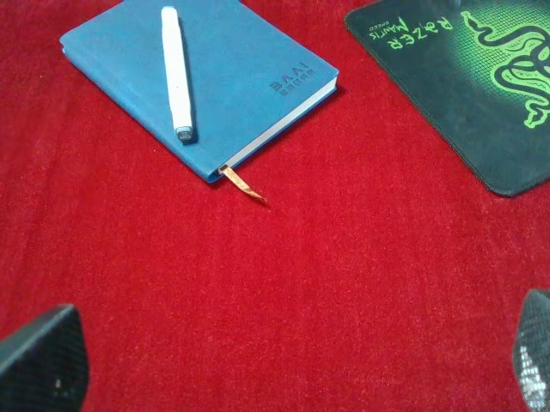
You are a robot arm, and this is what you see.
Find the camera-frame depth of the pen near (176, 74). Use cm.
44.1

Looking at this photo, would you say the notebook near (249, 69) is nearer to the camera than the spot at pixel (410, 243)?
No

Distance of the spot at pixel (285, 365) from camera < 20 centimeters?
No

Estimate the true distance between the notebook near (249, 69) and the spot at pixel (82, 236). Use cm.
19.9

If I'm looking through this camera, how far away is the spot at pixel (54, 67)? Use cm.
47.2

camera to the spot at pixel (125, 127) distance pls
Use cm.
43.7

